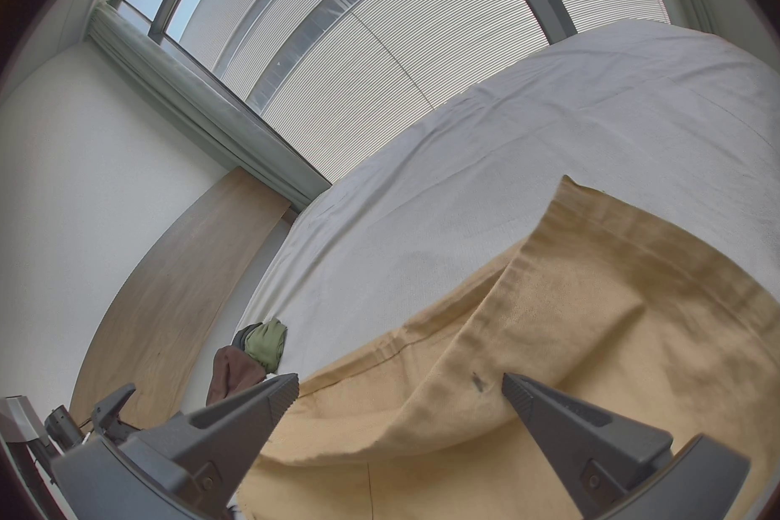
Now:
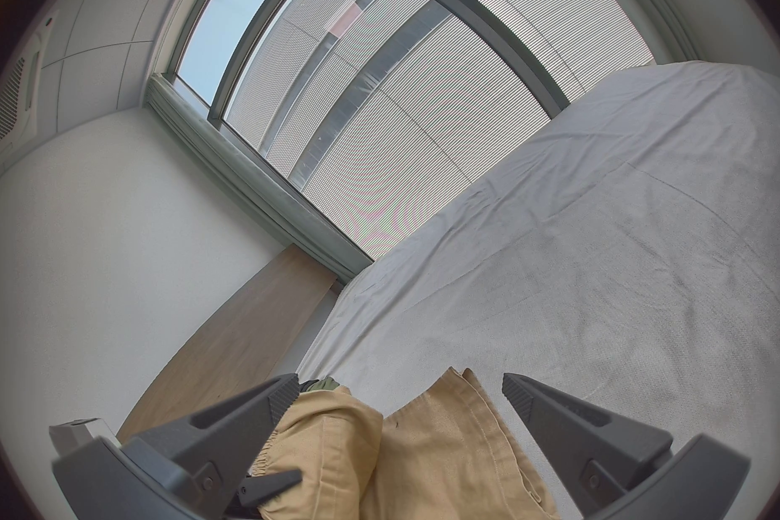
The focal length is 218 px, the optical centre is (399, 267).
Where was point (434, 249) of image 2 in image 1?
[411, 155]
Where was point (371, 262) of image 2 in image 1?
[330, 185]
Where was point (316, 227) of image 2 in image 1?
[265, 144]
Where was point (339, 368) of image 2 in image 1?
[288, 307]
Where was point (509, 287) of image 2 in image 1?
[543, 177]
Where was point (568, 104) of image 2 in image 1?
[576, 33]
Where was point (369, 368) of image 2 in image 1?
[324, 303]
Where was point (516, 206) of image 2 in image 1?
[526, 102]
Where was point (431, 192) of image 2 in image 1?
[406, 104]
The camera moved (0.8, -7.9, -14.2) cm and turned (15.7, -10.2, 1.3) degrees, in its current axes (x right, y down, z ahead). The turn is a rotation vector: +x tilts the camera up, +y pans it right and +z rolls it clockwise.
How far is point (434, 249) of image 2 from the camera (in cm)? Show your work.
Same point in image 1: (411, 155)
Lens distortion: too large to triangulate
Estimated depth ≈ 69.5 cm
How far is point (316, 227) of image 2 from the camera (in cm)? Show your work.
Same point in image 1: (265, 144)
Lens distortion: too large to triangulate
Estimated depth ≈ 127.6 cm
